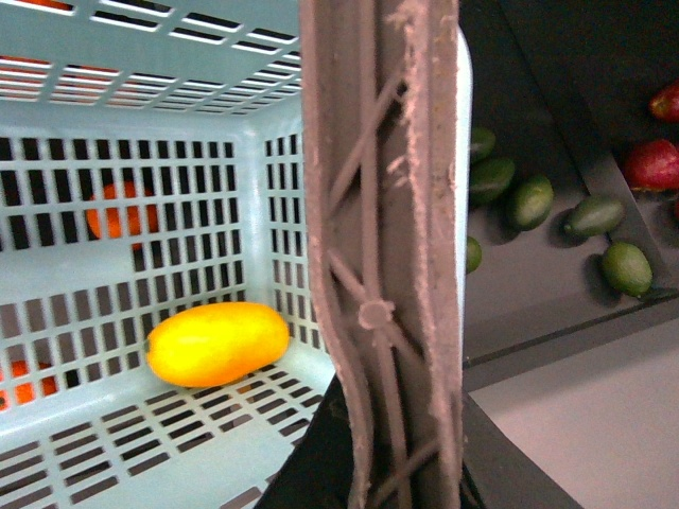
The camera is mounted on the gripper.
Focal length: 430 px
Question: What distance is the mango seen at (218, 341) from the camera at?
Answer: 29 cm

Question: what is distance of the surface at (151, 393) to the camera
Answer: 32 cm

Question: Depth reading at the surface at (197, 424)?
Answer: 28 cm

Question: Which of the surface at (33, 257) and the surface at (156, 303) is at the greater distance from the camera?
Answer: the surface at (156, 303)

Question: Work out how far the mango seen at (218, 341) is from the surface at (343, 456).
Answer: 25 cm

